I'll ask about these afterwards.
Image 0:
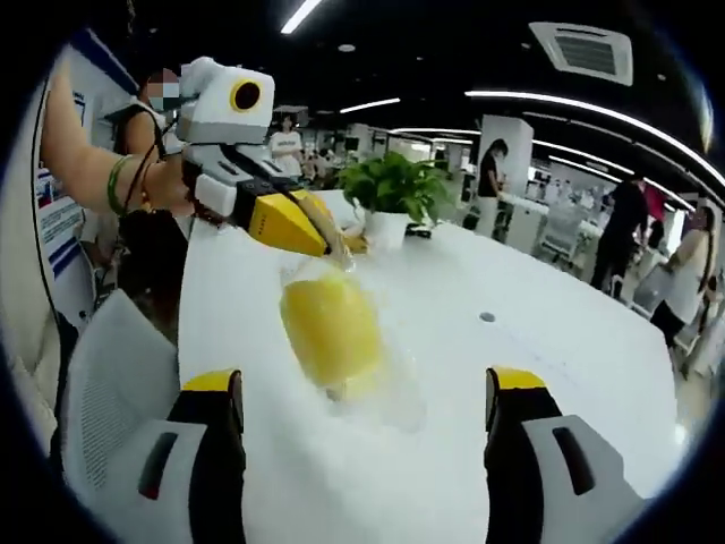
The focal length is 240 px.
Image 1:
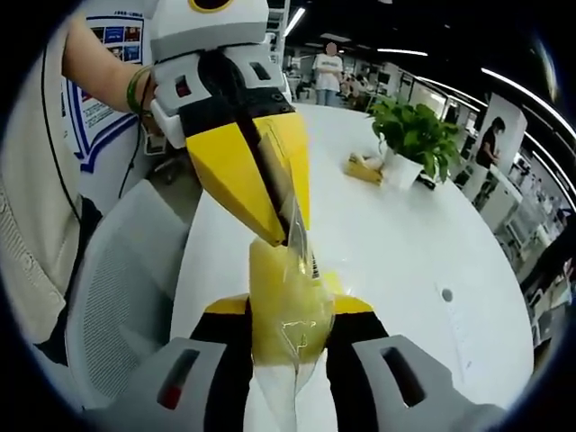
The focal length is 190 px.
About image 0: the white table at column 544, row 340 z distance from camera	40 cm.
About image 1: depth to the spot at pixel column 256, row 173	6 cm.
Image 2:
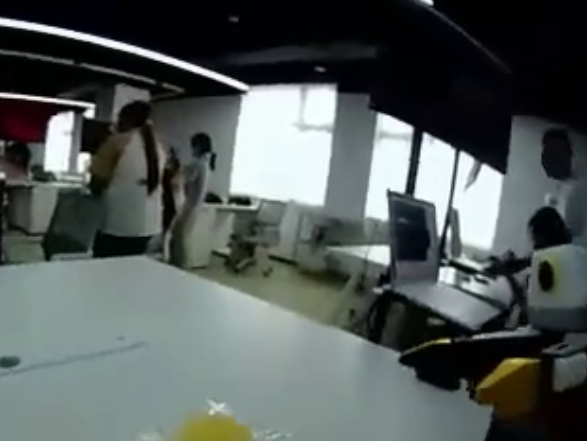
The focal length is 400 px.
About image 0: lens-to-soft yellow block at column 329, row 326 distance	14 cm.
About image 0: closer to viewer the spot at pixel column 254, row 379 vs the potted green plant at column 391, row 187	The spot at pixel column 254, row 379.
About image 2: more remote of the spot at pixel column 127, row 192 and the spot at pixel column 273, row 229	The spot at pixel column 273, row 229.
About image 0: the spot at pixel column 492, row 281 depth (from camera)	64 cm.
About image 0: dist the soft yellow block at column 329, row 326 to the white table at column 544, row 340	50 cm.
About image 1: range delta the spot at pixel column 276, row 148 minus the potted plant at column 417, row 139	-37 cm.
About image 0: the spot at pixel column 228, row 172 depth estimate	13 cm.
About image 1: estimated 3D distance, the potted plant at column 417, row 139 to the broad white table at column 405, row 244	30 cm.
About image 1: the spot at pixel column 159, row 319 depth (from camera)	25 cm.
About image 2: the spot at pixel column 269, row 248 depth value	513 cm.
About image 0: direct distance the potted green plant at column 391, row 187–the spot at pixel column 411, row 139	559 cm.
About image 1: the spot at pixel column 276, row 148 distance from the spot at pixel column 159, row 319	38 cm.
